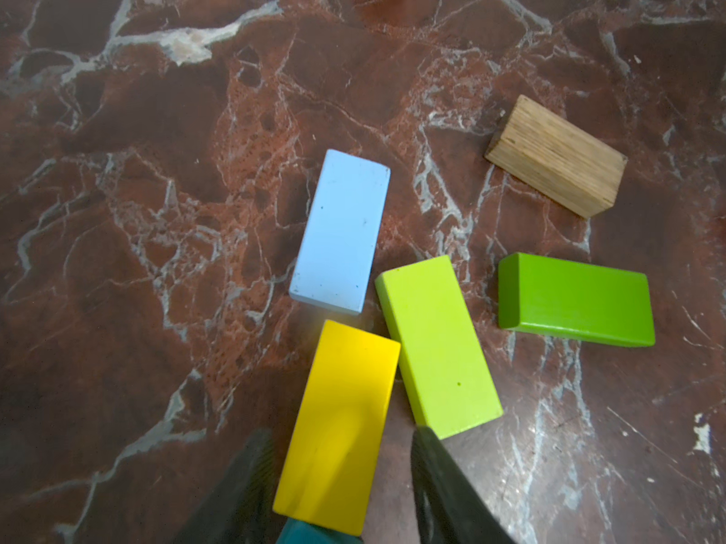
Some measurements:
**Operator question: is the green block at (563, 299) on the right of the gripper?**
yes

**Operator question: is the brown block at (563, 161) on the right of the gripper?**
yes

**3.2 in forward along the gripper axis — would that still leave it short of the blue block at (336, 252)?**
no

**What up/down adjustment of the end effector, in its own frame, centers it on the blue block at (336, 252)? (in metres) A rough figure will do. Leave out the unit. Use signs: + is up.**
0.04

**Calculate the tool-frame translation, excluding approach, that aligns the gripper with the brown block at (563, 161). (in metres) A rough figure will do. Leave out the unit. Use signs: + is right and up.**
(0.10, 0.07)

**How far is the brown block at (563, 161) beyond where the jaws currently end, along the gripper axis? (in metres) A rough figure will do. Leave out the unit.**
0.09

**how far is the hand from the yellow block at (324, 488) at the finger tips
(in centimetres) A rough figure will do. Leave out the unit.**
2

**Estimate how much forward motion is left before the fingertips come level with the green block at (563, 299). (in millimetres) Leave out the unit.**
47

